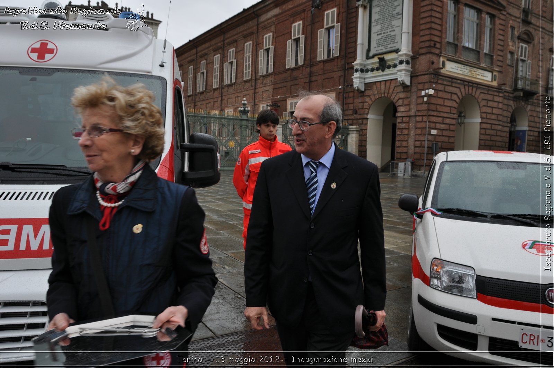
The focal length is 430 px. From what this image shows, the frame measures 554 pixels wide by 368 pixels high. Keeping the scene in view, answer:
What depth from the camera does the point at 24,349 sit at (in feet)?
7.73

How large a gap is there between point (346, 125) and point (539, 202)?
22.8m

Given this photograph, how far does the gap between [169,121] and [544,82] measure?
36093 mm

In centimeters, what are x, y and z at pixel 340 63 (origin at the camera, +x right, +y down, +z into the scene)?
(397, -750, 2666)

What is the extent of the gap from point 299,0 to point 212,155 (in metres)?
29.3

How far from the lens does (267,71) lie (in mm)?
33469

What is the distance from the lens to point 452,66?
22844 mm

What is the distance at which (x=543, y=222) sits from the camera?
3.50 m

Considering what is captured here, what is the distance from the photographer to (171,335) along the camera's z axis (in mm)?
1488

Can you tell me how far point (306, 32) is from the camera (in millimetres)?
29312

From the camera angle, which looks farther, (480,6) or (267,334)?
(480,6)

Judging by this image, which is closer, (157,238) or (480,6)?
(157,238)

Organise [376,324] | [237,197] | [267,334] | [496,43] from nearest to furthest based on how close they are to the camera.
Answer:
[376,324], [267,334], [237,197], [496,43]

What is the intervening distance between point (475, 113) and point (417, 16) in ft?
22.1

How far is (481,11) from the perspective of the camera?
24.3 m

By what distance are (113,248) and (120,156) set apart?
1.16 ft

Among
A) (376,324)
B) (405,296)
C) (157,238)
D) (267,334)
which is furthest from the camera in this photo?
(405,296)

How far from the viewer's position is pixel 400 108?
23469mm

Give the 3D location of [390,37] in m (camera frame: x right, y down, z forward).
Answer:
(6.26, -8.07, 23.70)

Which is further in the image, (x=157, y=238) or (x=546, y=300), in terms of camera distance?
(x=546, y=300)

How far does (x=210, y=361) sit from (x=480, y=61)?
25.9m

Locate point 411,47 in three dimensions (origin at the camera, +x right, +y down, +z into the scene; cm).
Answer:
(722, -732, 2298)

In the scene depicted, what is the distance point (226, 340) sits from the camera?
356 centimetres
